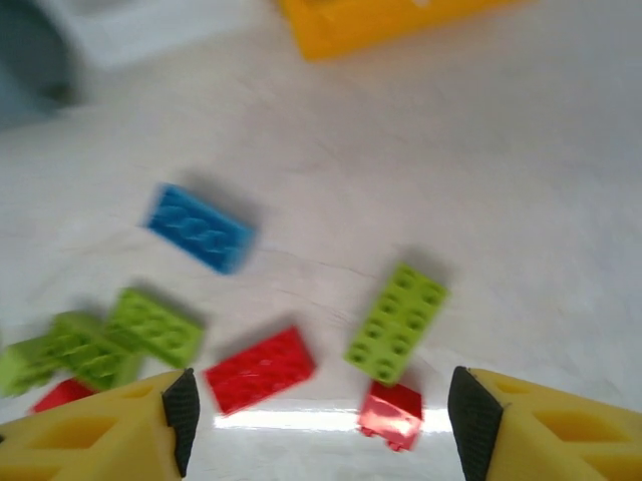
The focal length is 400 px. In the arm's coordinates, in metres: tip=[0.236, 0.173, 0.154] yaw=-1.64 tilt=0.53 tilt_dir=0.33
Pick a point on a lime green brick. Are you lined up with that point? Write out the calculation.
Lime green brick: pixel (395, 322)
Spot straight below the gripper: (373, 311)
Gap right in the image ≈ 0.011 m
Gap up in the image ≈ -0.005 m
Image right, in the arm's axes = (cos(yaw), sin(yaw)) = (cos(-1.64), sin(-1.64)) = (-0.069, -0.998)
Image up, in the arm's axes = (-sin(yaw), cos(yaw)) = (0.998, -0.069)
Move = gap right × image right + gap up × image up = 0.011 × (-0.069, -0.998) + (-0.005) × (0.998, -0.069) = (-0.006, -0.011) m
New position = tip + move = (0.236, 0.173) + (-0.006, -0.011) = (0.230, 0.162) m
Length of the move = √((-0.006)² + (-0.011)²) = 0.013 m
Lined up (within 0.02 m)? 0.013 < 0.02, so yes
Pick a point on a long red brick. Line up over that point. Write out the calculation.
Long red brick: pixel (259, 370)
Spot straight below the gripper: (373, 311)
Gap right in the image ≈ -0.068 m
Gap up in the image ≈ -0.036 m
Image right, in the arm's axes = (cos(yaw), sin(yaw)) = (cos(-1.64), sin(-1.64)) = (-0.069, -0.998)
Image up, in the arm's axes = (-sin(yaw), cos(yaw)) = (0.998, -0.069)
Move = gap right × image right + gap up × image up = -0.068 × (-0.069, -0.998) + (-0.036) × (0.998, -0.069) = (-0.031, 0.070) m
New position = tip + move = (0.236, 0.173) + (-0.031, 0.070) = (0.205, 0.243) m
Length of the move = √((-0.031)² + 0.070²) = 0.077 m
Lined up before the move (within 0.02 m)? 0.077 ≥ 0.02, so no
